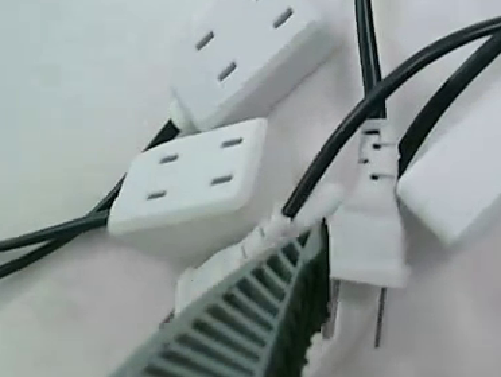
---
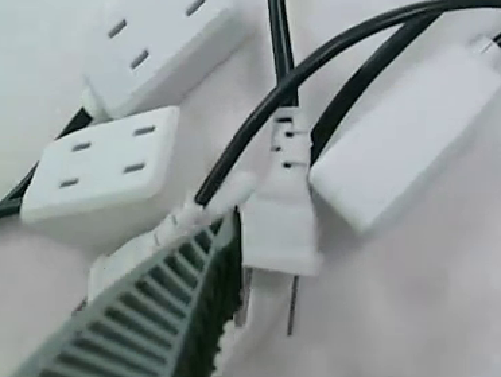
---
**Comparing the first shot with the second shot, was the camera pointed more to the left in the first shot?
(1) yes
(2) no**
1

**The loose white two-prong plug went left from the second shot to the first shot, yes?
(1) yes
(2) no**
2

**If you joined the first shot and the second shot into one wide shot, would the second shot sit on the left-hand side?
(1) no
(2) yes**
1

